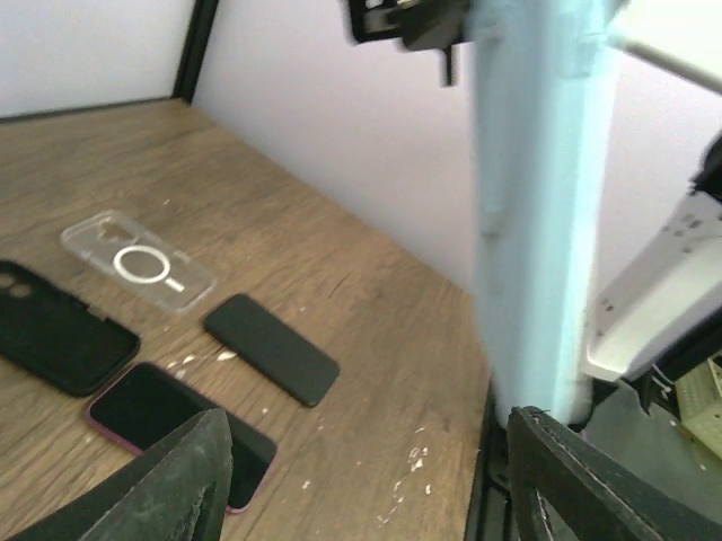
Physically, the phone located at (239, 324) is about 148 millimetres in length.
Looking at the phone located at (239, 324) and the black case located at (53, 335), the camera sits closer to the black case.
